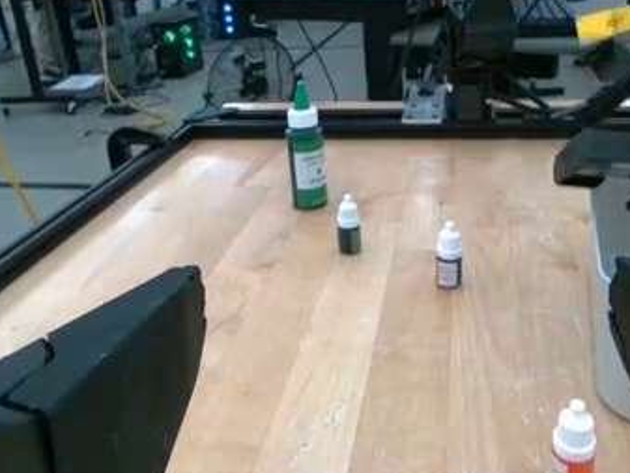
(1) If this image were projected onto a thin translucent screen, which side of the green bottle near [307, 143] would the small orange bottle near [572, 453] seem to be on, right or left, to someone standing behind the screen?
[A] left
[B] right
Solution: A
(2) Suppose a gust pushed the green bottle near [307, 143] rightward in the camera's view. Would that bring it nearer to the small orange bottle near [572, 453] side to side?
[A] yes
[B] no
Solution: A
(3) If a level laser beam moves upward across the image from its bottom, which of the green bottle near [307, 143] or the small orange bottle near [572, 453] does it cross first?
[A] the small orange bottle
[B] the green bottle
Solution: A
